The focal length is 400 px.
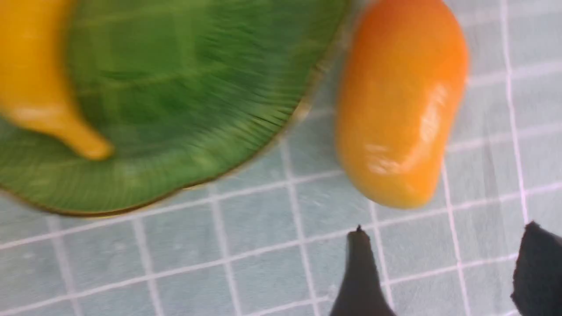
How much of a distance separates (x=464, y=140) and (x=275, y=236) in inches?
5.45

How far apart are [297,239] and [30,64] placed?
7.00 inches

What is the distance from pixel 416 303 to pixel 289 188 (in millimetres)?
114

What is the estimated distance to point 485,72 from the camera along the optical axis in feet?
0.85

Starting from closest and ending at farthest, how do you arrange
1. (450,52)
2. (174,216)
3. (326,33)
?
(450,52) < (326,33) < (174,216)

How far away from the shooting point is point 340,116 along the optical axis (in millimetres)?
218

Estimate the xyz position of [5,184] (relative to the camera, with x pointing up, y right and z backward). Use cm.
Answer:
(-1.0, -15.0, -21.1)

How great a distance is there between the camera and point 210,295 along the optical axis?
0.856ft

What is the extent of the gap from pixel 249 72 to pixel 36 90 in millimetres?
114

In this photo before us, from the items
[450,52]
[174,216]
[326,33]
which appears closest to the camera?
[450,52]

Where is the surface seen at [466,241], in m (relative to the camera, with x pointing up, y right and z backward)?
(-0.051, 0.118, -0.265)

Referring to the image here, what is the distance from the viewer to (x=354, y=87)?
214 millimetres

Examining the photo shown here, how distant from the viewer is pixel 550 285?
0.306ft

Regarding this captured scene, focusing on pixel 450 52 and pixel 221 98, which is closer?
pixel 450 52

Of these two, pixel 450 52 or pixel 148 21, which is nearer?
pixel 450 52

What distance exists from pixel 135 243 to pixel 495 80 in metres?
0.26

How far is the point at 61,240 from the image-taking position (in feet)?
0.83

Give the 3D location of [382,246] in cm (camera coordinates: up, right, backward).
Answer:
(-5.4, 6.1, -26.3)

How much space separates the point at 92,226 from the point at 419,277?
0.706ft

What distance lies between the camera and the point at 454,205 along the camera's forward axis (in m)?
0.26

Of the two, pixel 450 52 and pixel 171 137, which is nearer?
pixel 450 52

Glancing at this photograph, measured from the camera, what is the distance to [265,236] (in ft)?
0.85

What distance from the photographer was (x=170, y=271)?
10.19 inches
